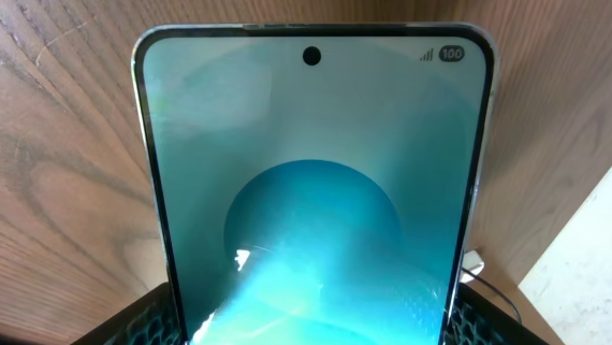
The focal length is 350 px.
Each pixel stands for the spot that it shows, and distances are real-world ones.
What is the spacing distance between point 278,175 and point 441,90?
0.037 meters

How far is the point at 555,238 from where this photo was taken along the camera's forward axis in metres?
0.689

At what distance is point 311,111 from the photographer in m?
0.070

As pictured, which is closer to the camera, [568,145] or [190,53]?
[190,53]

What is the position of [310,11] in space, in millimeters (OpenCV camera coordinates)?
(3, -86, 187)

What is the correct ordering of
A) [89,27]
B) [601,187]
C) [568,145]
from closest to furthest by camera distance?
[89,27]
[568,145]
[601,187]

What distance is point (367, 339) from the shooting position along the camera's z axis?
9.0 cm

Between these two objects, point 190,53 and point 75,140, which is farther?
point 75,140

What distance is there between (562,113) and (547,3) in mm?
156

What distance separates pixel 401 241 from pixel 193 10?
0.149m

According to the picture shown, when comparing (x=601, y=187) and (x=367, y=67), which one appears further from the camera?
(x=601, y=187)

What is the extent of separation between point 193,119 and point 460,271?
0.070 metres

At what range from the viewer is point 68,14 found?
15.3cm

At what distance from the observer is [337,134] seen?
7.2 centimetres

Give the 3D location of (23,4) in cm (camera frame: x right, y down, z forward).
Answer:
(-11.7, -6.9, 14.5)

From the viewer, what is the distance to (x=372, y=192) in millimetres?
76

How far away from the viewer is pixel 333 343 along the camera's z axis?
0.090m

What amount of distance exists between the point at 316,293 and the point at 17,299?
1.039 feet

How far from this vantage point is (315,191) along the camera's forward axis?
7.7 centimetres

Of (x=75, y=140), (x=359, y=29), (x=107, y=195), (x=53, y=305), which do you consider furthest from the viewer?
(x=53, y=305)

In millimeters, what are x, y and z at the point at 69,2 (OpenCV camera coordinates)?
(-101, -72, 149)

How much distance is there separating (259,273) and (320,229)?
0.019 metres

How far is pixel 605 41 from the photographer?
11.22 inches
